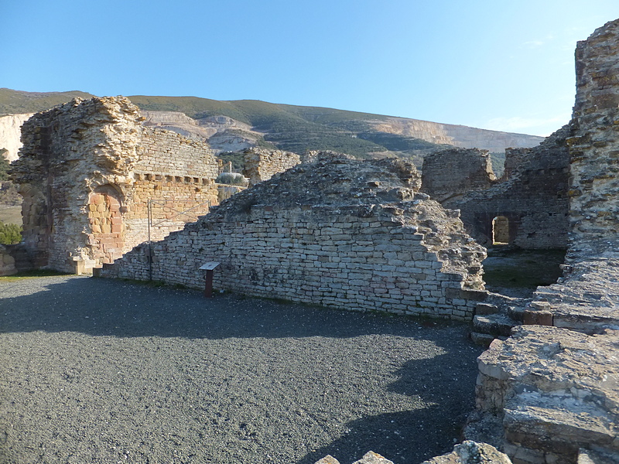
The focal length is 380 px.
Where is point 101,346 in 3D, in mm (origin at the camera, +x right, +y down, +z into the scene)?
(-3114, 1722, 5652)

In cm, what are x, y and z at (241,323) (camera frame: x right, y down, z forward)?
(-117, 159, 654)

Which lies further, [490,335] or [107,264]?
[107,264]

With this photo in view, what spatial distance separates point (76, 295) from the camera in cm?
918

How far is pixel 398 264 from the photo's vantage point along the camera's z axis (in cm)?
667

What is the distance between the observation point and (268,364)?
4.76 meters

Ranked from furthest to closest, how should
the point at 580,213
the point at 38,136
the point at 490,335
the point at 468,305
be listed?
the point at 38,136
the point at 580,213
the point at 468,305
the point at 490,335

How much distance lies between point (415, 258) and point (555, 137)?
11730mm

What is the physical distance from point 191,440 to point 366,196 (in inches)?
215

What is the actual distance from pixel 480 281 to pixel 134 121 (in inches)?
515

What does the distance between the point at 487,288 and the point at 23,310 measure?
10.4m

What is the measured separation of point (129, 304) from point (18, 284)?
221 inches

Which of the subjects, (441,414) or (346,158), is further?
(346,158)

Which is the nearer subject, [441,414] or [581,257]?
[441,414]

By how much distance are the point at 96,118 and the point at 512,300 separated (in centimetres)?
1370

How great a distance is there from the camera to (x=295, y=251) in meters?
7.82

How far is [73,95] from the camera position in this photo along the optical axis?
79750 millimetres

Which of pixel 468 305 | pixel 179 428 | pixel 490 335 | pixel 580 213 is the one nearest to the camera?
pixel 179 428

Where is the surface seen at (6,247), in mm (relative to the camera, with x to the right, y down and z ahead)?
(-11911, 593, 14828)

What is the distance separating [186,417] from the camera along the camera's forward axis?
3570mm

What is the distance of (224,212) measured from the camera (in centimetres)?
900

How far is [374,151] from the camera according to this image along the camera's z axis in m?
65.1

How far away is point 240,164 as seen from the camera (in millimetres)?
52156
